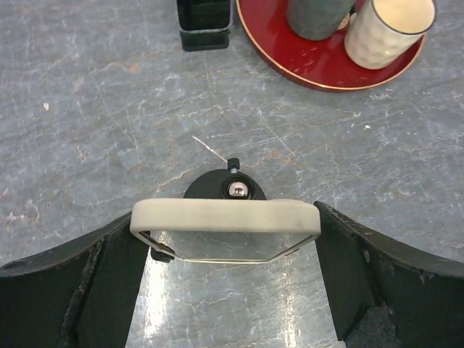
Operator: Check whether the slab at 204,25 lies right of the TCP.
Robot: no
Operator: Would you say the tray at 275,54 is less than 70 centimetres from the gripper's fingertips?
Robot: yes
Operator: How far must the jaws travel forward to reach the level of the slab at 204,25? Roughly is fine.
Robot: Close to 32 centimetres.
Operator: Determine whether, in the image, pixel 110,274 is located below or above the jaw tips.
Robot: In the image, pixel 110,274 is below the jaw tips.
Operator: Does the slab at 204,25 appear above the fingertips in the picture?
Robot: Yes.
